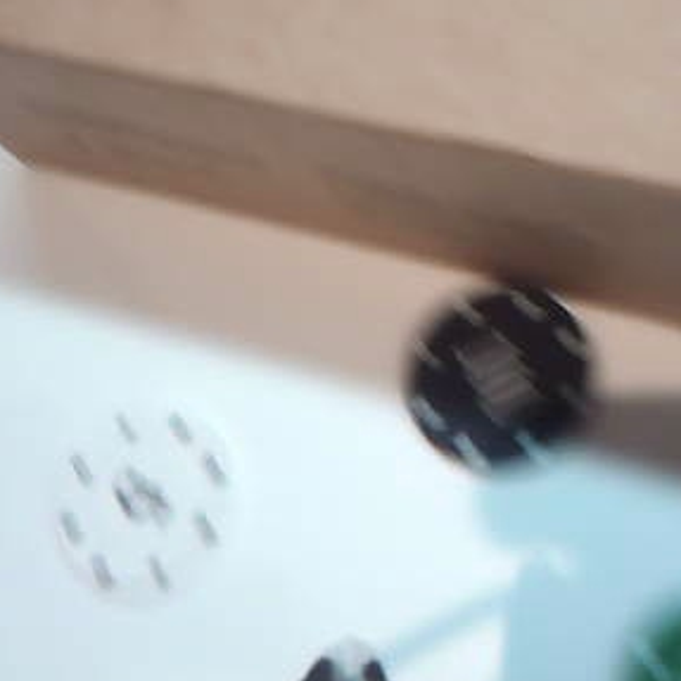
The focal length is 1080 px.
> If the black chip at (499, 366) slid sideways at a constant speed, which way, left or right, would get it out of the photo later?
left
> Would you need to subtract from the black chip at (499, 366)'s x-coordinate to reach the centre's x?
yes
